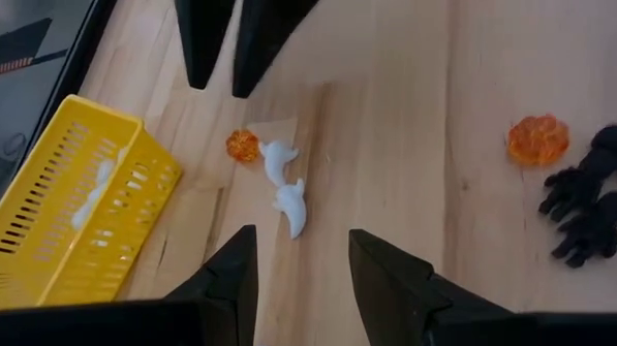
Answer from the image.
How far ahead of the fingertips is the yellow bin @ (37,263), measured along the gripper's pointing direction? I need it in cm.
13.4
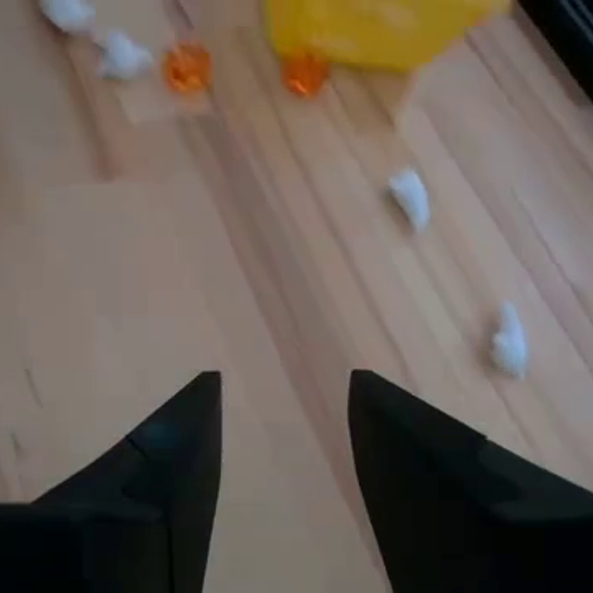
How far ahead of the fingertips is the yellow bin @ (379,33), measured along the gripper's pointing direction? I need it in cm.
19.9
